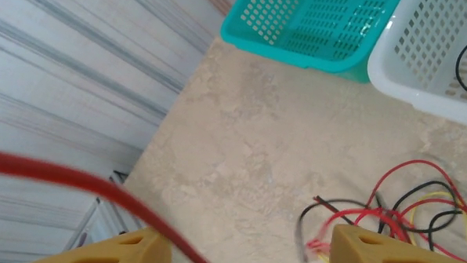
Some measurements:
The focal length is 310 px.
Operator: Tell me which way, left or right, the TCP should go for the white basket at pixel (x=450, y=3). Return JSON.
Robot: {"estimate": "right"}
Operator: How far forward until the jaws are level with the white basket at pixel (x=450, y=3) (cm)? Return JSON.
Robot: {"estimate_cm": 29.4}
